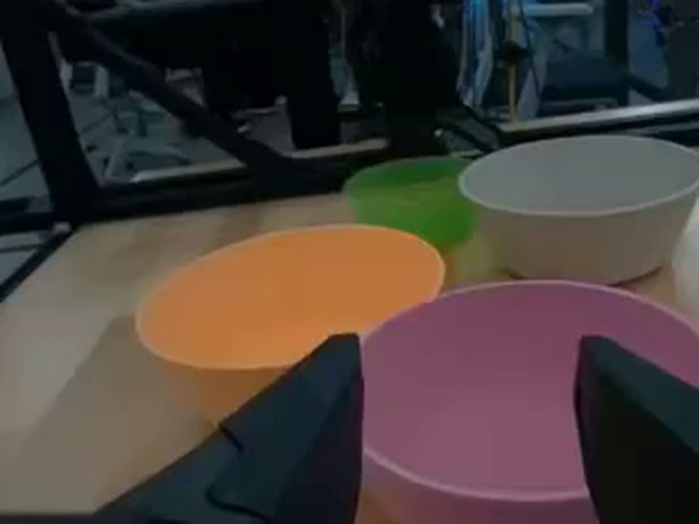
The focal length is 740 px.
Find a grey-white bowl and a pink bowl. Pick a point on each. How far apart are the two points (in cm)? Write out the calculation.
Grey-white bowl: pixel (580, 179), depth ≈ 59.2 cm
Pink bowl: pixel (469, 362), depth ≈ 34.8 cm
Gap across the image ≈ 15.9 cm
Depth gap = 59.2 - 34.8 = 24.4 cm
Straight-line distance = sqrt(gap across the image^2 + depth gap^2) = sqrt(15.9^2 + 24.4^2) = 29.1 cm
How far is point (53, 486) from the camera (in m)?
0.368
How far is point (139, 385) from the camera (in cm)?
44.9
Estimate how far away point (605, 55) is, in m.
3.015
